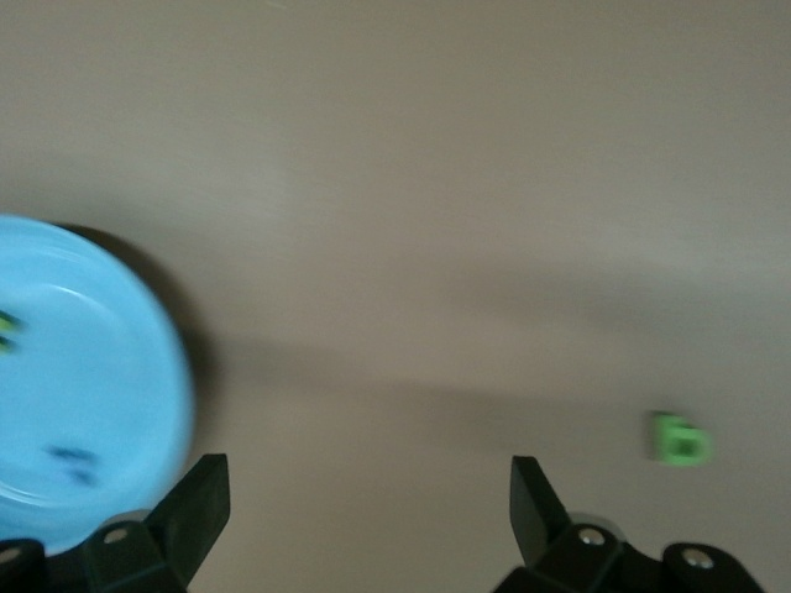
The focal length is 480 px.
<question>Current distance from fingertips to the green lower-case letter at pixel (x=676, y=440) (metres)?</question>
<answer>0.216 m.</answer>
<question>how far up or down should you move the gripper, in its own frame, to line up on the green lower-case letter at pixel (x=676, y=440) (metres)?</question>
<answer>Down by 0.032 m.</answer>
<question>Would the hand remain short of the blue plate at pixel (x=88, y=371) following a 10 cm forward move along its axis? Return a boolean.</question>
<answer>True</answer>
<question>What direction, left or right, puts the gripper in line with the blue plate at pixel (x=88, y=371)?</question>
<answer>Left.</answer>
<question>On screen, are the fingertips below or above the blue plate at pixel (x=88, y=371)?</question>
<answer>Below.</answer>
